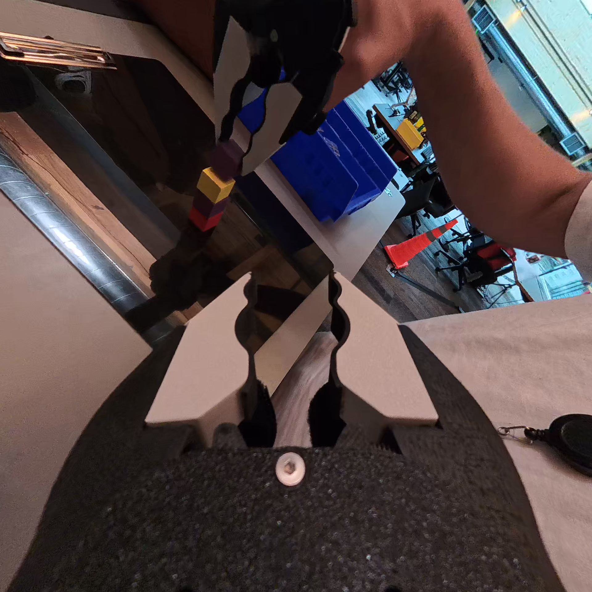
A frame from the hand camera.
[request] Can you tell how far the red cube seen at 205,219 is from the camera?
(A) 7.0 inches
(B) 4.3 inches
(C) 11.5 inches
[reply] C
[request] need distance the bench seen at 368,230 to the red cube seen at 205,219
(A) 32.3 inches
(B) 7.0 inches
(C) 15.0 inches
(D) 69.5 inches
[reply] C
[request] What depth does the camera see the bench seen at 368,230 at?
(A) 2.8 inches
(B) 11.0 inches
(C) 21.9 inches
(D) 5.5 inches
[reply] C
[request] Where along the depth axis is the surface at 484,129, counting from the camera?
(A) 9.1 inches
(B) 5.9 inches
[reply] A
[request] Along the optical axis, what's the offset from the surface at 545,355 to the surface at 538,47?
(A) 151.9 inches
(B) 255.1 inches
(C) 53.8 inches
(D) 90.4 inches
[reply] A
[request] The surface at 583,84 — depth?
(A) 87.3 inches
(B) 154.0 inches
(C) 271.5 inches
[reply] B
